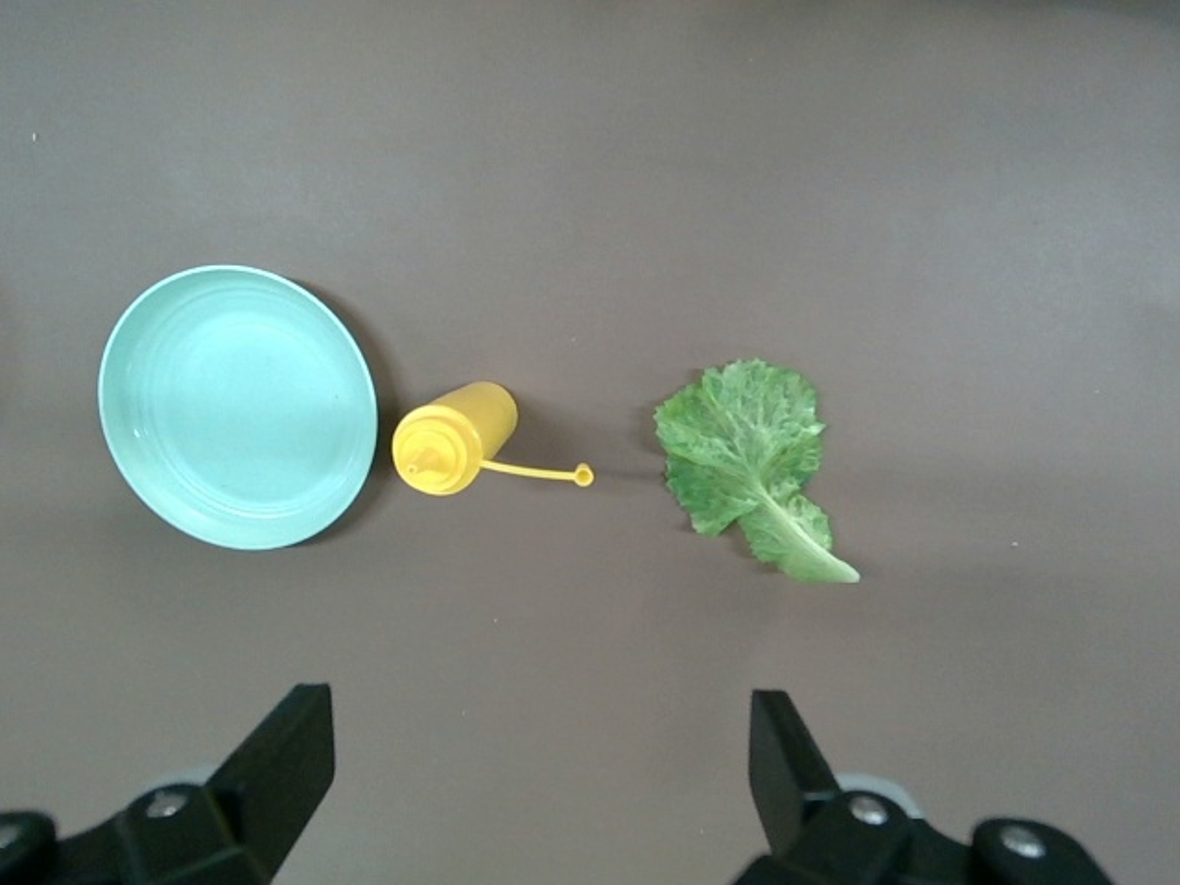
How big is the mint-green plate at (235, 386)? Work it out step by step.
True size ≈ 19.6 cm
Opposite edges: (237, 268), (237, 546)
Apparent size = 546 - 268 = 278 px
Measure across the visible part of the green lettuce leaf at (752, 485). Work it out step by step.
True size ≈ 14.1 cm
Opposite edges: (724, 366), (771, 563)
Apparent size = sqrt((771 - 724)^2 + (563 - 366)^2) = 203 px
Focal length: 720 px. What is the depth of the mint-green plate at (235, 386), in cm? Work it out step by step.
Distance from the camera = focal length * true size / apparent size = 720 * 19.6 / 278 = 50.8 cm
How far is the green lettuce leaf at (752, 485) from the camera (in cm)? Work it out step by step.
Distance from the camera = focal length * true size / apparent size = 720 * 14.1 / 203 = 50.0 cm
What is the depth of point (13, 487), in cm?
53.9
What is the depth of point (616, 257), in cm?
48.3
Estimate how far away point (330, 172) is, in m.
0.482
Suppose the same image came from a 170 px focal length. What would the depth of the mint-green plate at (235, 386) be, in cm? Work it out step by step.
Distance from the camera = focal length * true size / apparent size = 170 * 19.6 / 278 = 12.0 cm
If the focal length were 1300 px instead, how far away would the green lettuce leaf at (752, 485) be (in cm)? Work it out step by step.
Distance from the camera = focal length * true size / apparent size = 1300 * 14.1 / 203 = 90.3 cm
